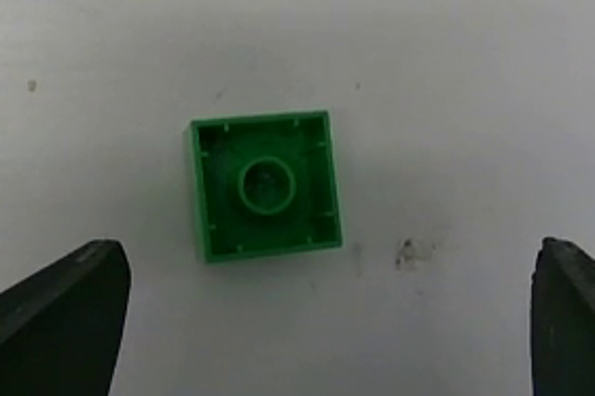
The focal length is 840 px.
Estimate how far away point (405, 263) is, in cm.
21.8
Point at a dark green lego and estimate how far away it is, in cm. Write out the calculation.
Pixel: (267, 195)
Edges: (257, 117), (272, 255)
Span in pixels = sqrt((272 - 257)^2 + (255 - 117)^2) = 139 px
Actual span ≈ 3.2 cm
Distance = focal length * actual span / span in pixels = 840 * 3.2 / 139 = 19.3 cm
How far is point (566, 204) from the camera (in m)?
0.233
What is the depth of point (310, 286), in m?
0.210
